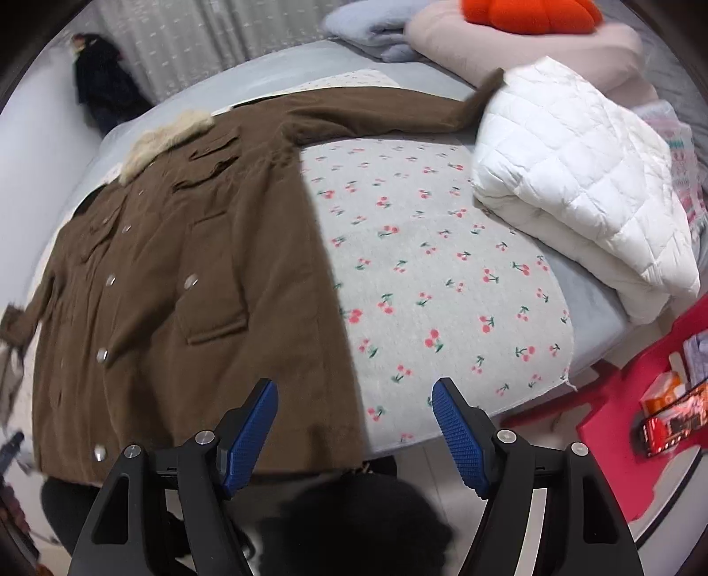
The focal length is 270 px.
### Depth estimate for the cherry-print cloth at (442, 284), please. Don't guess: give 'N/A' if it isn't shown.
0.222m

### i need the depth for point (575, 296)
0.201m

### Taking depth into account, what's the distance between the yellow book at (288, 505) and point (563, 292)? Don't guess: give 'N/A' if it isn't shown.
N/A

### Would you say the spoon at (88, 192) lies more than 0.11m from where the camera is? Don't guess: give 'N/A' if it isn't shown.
N/A

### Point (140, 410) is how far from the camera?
0.157m

